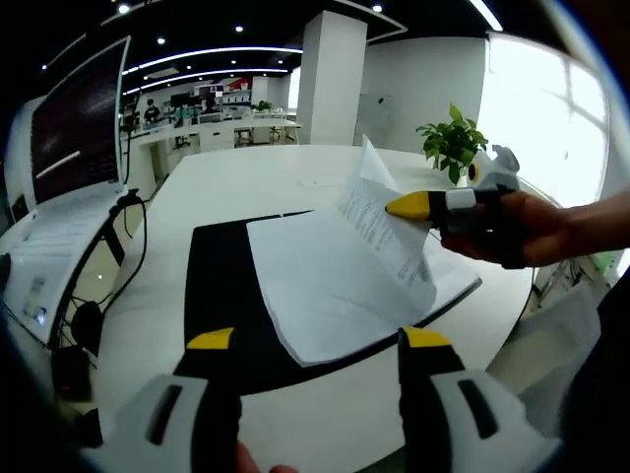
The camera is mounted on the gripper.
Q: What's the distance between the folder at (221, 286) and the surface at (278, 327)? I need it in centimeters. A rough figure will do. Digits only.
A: 10
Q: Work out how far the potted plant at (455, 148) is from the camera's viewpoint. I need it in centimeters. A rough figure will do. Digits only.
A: 71
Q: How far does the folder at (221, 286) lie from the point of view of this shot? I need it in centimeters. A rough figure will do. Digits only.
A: 27
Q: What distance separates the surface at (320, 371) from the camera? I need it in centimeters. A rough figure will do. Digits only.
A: 19
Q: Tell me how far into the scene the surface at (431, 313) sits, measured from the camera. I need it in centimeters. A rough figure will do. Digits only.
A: 25
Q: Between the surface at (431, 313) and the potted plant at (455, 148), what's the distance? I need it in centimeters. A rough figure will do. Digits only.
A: 82
